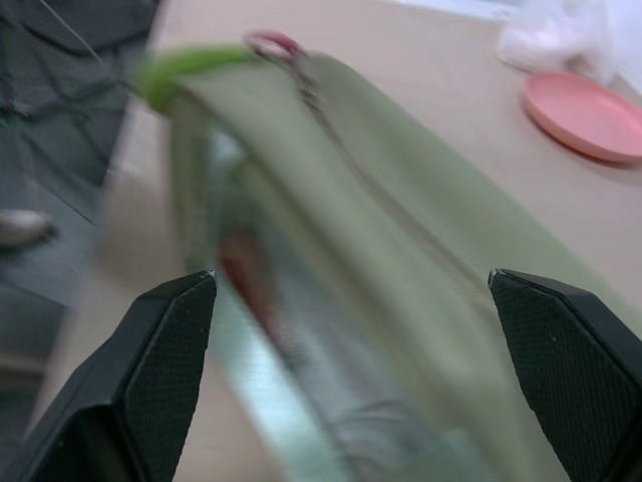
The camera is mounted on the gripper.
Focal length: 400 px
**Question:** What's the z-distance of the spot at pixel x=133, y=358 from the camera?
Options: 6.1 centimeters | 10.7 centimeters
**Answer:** 6.1 centimeters

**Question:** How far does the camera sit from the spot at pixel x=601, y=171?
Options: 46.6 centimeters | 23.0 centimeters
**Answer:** 46.6 centimeters

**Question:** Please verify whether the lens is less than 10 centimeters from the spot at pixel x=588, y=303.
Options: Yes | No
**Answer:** Yes

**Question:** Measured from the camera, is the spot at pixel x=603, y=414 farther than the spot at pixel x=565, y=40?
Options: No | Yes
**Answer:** No

